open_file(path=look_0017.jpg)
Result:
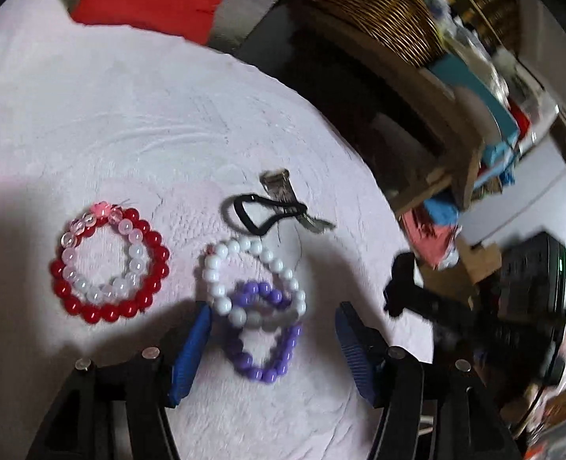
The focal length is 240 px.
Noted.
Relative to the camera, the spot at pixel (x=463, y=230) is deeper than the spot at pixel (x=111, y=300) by 169 centimeters.
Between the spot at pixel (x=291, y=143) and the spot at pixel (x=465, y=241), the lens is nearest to the spot at pixel (x=291, y=143).
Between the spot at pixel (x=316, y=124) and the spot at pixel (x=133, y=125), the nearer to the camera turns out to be the spot at pixel (x=133, y=125).
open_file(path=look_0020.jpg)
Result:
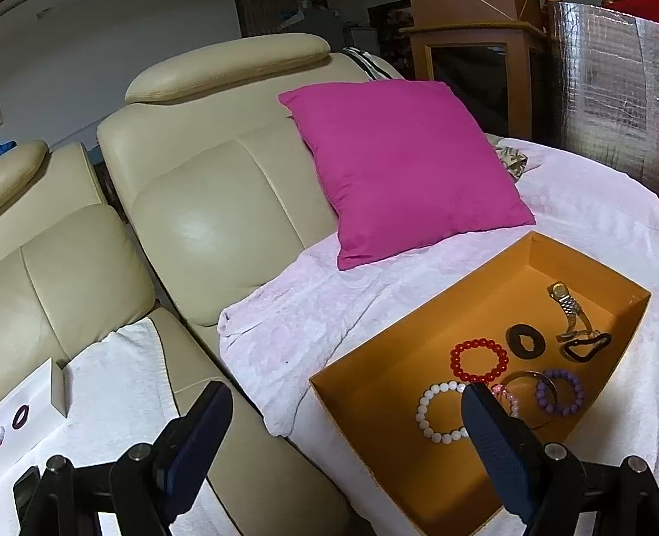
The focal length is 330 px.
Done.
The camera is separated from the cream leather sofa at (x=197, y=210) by 50 centimeters.
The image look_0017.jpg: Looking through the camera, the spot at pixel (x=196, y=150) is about 18 centimeters away.
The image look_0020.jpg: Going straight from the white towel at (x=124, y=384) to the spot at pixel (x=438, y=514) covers 43 centimeters.
